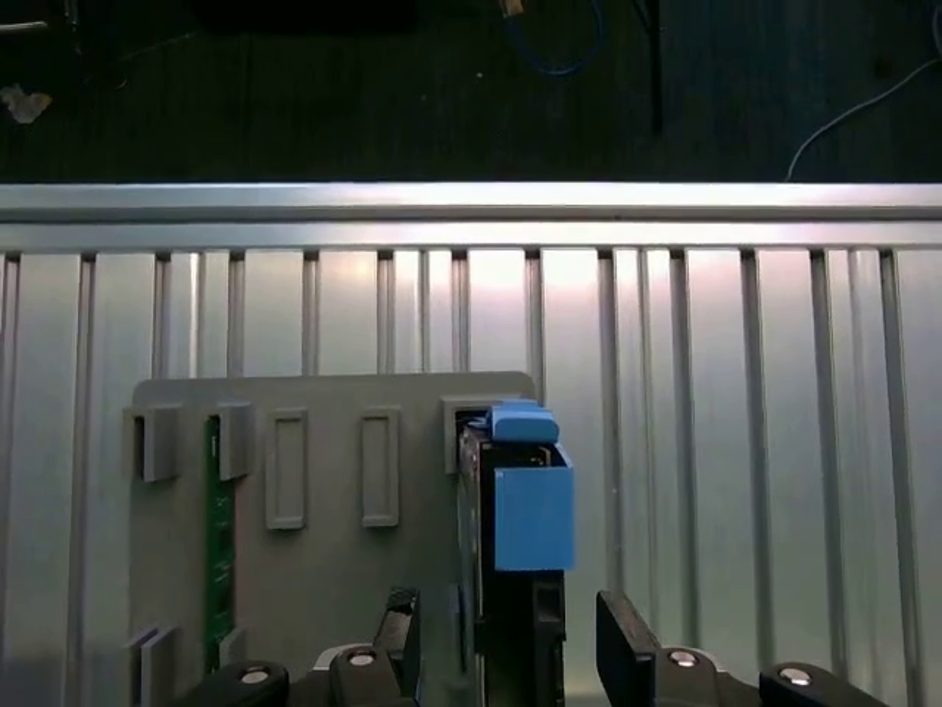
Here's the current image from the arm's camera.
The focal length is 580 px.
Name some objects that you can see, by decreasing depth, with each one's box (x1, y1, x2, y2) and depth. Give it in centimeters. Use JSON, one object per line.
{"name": "gray plastic holder", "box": [131, 373, 534, 706], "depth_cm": 29.4}
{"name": "green circuit board", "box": [203, 415, 236, 675], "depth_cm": 27.7}
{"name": "gray plastic holder", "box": [124, 405, 180, 483], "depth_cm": 27.2}
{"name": "gray plastic holder", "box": [128, 627, 178, 707], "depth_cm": 27.0}

